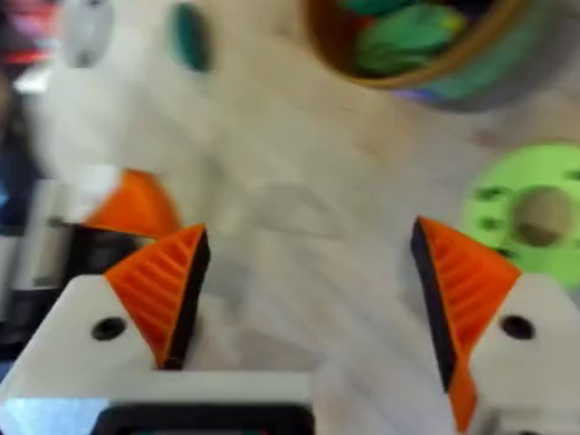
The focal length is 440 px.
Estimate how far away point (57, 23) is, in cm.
75.3
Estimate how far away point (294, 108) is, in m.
0.41
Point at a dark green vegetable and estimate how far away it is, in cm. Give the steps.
Location: (191, 35)
Edges: (172, 41), (206, 35)
Size in the image = √((206 - 172)² + (41 - 35)²) = 35 px
Real size ≈ 3.9 cm
Distance from the camera = focal length × real size / size in the image = 440 × 3.9 / 35 = 49.0 cm
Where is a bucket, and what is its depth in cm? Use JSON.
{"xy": [427, 48], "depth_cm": 23.1}
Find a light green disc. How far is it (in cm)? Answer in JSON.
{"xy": [551, 212], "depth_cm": 26.8}
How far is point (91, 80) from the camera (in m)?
0.67
